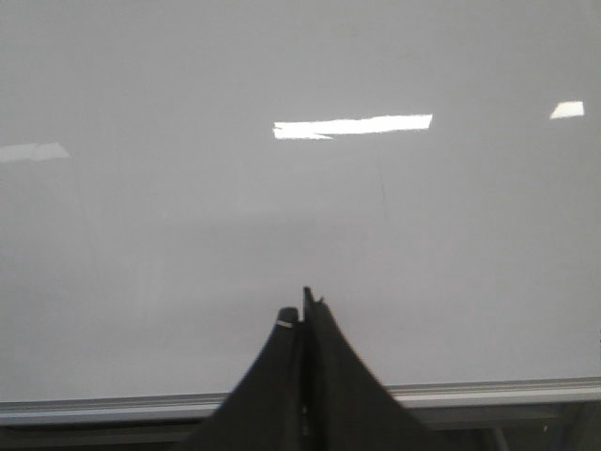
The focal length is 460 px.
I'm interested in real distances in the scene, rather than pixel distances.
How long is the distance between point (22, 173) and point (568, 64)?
0.410 m

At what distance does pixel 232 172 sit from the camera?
0.348m

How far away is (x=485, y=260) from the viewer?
0.357 metres

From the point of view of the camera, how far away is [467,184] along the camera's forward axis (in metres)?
0.348

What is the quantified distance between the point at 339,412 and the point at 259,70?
0.304 meters

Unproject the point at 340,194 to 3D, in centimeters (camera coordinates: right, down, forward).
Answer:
(3.2, -1.6, 35.0)

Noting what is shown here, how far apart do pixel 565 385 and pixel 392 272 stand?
175 mm

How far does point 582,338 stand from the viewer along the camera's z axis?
36.8 cm

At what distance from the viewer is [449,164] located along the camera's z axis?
1.134ft

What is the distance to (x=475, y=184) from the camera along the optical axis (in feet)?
1.140

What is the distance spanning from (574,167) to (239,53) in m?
0.260

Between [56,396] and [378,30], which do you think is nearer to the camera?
[378,30]

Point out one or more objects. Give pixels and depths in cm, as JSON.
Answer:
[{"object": "silver strip", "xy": [95, 409], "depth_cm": 37.5}, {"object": "board", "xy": [189, 236], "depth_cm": 35.5}]

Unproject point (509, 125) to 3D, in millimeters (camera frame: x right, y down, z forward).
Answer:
(155, -65, 341)

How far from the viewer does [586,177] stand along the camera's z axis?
1.135 ft

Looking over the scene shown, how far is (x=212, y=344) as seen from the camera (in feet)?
1.211

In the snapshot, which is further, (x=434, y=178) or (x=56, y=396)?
(x=56, y=396)

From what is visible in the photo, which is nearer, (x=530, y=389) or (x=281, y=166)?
(x=281, y=166)
